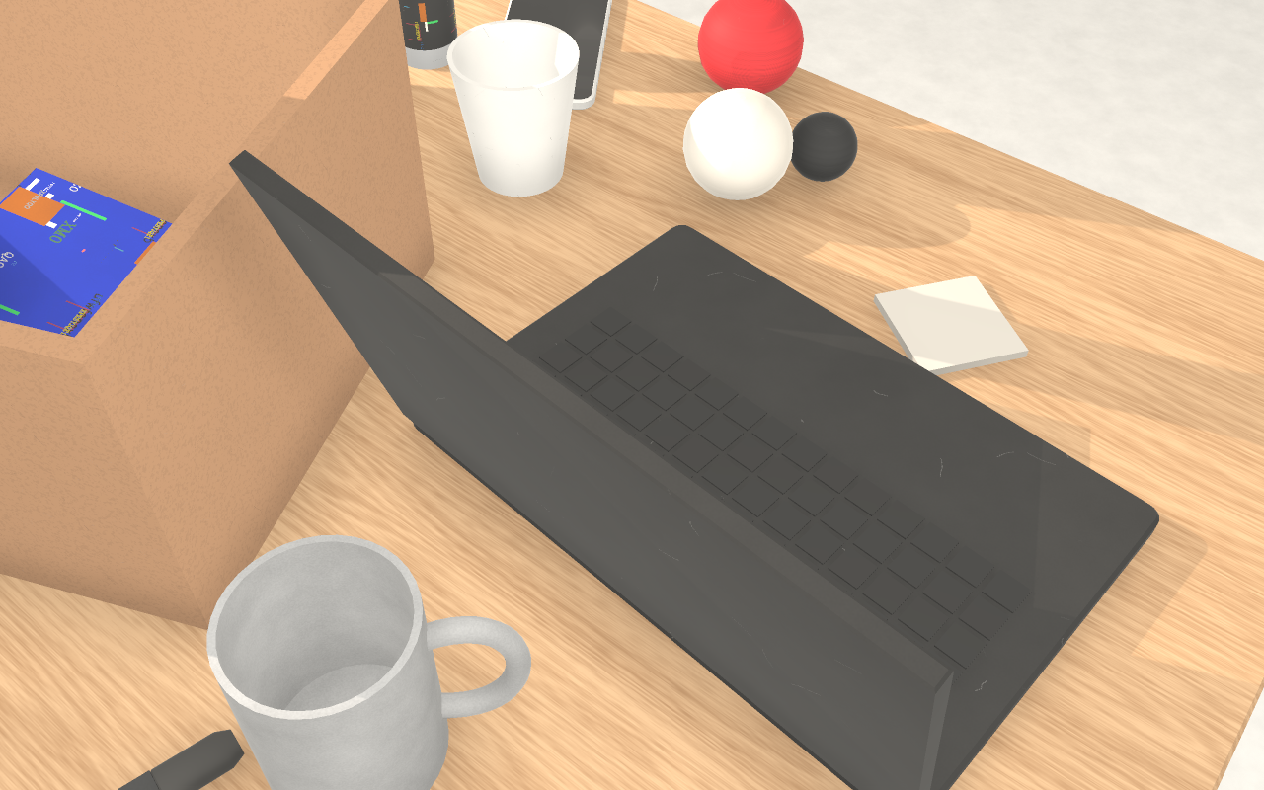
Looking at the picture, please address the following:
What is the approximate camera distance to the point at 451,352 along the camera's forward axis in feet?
1.305

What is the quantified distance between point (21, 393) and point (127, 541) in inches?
3.39

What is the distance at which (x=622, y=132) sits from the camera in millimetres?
773

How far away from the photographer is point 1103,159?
7.383ft

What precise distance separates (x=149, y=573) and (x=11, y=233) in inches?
9.01

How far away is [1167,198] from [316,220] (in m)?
2.104

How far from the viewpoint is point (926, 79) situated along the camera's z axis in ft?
7.965

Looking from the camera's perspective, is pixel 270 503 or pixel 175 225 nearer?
pixel 175 225

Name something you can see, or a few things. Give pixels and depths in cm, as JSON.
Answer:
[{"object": "mug", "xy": [334, 650], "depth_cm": 48.9}]

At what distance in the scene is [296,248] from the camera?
0.461 metres

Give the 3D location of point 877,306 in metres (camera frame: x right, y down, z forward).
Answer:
(0.140, -0.050, 0.663)

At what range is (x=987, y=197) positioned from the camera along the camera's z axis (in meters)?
0.734

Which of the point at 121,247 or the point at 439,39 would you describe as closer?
the point at 121,247

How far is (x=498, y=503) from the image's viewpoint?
566 millimetres

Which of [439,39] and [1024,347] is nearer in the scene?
[1024,347]

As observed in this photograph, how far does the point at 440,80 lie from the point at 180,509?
435 mm

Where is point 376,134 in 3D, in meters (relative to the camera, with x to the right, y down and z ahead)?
(-0.125, -0.128, 0.572)

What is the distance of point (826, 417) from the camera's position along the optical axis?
591 millimetres
